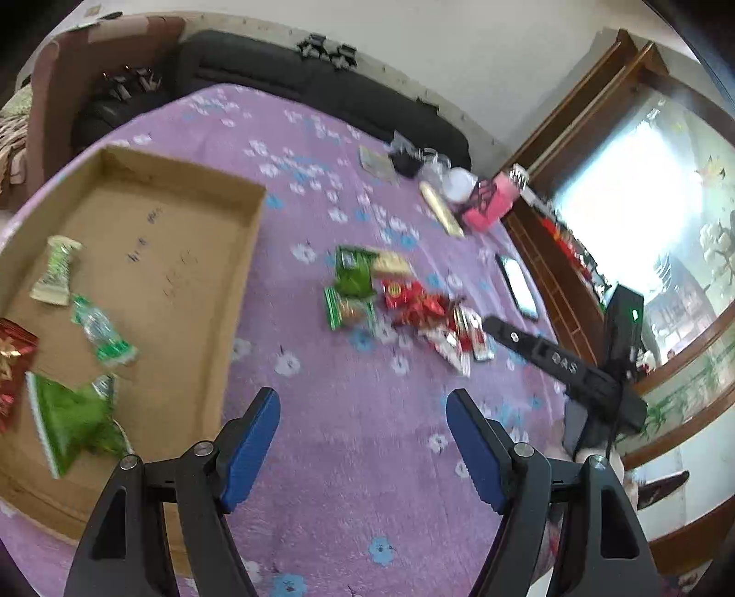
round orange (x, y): No round orange in view
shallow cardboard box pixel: column 193, row 257
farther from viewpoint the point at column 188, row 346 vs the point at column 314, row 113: The point at column 314, row 113
